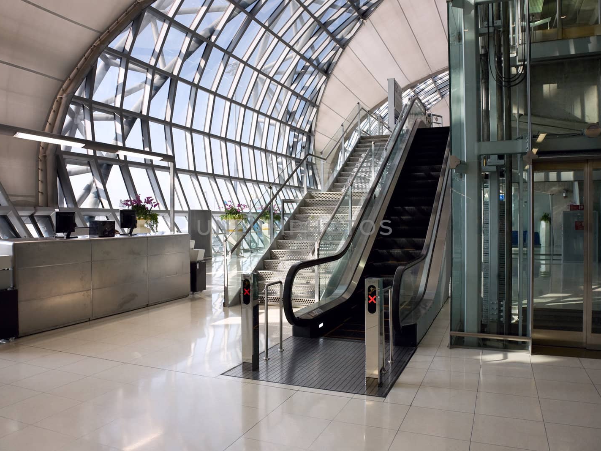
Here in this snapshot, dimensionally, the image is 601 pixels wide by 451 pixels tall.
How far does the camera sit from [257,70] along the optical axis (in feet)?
67.3

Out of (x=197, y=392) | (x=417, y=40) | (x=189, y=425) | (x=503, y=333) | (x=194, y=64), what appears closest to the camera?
(x=189, y=425)

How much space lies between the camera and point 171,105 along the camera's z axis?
53.2 ft

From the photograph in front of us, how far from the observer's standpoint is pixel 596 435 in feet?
11.1

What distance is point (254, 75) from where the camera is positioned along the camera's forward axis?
20750 mm

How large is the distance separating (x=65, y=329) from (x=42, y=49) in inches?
319

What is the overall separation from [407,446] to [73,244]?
5.97 meters

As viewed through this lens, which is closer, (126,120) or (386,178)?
(386,178)

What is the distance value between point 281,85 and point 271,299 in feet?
53.9

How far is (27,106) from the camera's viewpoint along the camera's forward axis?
11903mm

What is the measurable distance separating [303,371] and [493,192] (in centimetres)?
340

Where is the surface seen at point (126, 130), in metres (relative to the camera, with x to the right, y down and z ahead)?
(-5.53, -3.03, 14.66)

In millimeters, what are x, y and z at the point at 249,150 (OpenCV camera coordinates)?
(-2401, -3557, 21855)

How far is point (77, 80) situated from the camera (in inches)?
490

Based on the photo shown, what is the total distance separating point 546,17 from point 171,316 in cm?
702

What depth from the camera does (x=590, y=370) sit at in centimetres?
497

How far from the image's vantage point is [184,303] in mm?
9089

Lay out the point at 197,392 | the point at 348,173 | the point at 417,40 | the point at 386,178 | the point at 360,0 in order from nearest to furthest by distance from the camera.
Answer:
the point at 197,392, the point at 386,178, the point at 348,173, the point at 360,0, the point at 417,40

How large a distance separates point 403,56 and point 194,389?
28762 millimetres

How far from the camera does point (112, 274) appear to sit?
7883mm

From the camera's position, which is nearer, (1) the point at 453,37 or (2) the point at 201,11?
(1) the point at 453,37

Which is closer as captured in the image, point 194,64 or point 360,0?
point 194,64

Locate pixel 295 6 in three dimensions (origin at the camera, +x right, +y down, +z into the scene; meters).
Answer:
(-0.22, -9.49, 20.03)
